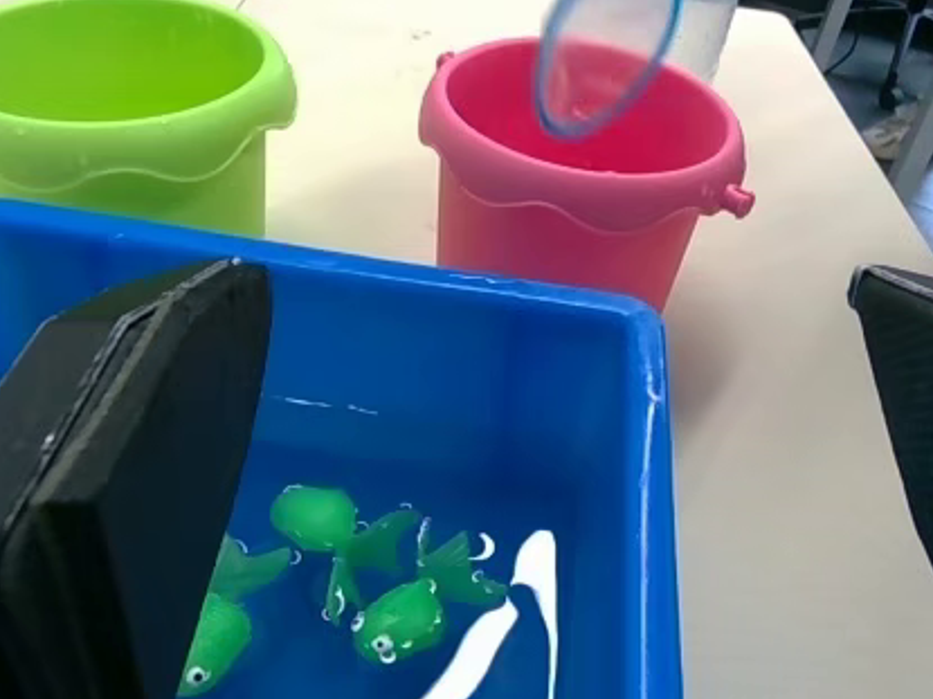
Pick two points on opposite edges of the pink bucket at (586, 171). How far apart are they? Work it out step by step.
Actual size ~ 10.5 cm
Edge pixels: (424, 140), (751, 203)
Apparent size = sqrt((751 - 424)**2 + (203 - 140)**2) = 333 px
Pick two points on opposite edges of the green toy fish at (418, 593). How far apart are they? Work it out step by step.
Actual size ~ 3.5 cm
Edge pixels: (353, 642), (469, 556)
Apparent size = sqrt((469 - 353)**2 + (642 - 556)**2) = 144 px
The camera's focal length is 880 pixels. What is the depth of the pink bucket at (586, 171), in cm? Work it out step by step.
Depth = focal length * actual size / apparent size = 880 * 10.5 / 333 = 27.7 cm
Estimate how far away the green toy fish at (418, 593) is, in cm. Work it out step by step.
Depth = focal length * actual size / apparent size = 880 * 3.5 / 144 = 21.4 cm
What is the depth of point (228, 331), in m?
0.082
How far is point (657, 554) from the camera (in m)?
0.169
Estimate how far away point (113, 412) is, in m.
0.061
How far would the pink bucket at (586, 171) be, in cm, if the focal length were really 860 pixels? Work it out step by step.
Depth = focal length * actual size / apparent size = 860 * 10.5 / 333 = 27.1 cm
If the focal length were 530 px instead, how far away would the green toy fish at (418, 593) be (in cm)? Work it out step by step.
Depth = focal length * actual size / apparent size = 530 * 3.5 / 144 = 12.9 cm
